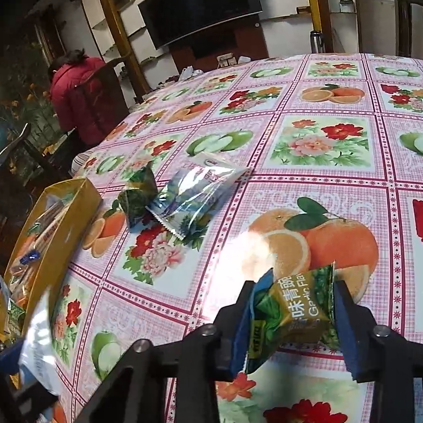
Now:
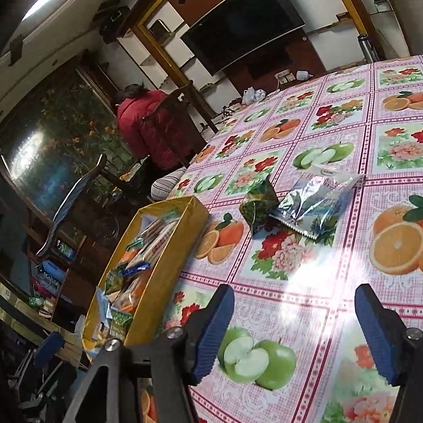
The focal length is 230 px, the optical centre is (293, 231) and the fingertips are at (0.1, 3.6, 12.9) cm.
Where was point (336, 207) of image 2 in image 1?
[211, 204]
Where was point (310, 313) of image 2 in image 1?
[170, 327]
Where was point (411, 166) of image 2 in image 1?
[310, 163]
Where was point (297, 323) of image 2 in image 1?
[157, 336]
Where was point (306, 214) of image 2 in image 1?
[179, 210]
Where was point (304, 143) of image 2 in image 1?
[205, 127]
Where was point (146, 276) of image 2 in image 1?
[36, 266]
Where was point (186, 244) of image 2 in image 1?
[75, 232]
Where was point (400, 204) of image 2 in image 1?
[284, 207]
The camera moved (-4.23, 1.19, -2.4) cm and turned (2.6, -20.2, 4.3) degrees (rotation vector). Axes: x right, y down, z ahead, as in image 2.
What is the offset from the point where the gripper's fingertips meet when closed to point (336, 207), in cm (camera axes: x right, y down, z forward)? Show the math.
Same point in image 1: (211, 204)
Lens distortion: too large to triangulate
Estimated depth ~ 20.8 cm
Right of the camera = (x - centre x) * depth / focal length = (336 - 293) * 20.8 / 230 = 3.9 cm
Down from the camera = (y - centre y) * depth / focal length = (207 - 231) * 20.8 / 230 = -2.2 cm
Offset = (right, down, depth) - fingertips = (3.9, -2.2, 20.8) - (0.1, 3.6, 12.9) = (3.8, -5.8, 7.9) cm
Between the fingers? no
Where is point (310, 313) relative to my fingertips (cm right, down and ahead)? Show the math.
Same point in image 1: (170, 327)
Lens distortion: too large to triangulate
Estimated depth ~ 16.9 cm
Right of the camera ~ 1.4 cm
Down from the camera ~ 6.4 cm
Offset = (right, down, depth) - fingertips = (1.4, 6.4, 16.9) - (0.1, 3.6, 12.9) = (1.3, 2.8, 4.0) cm
Between the fingers? no
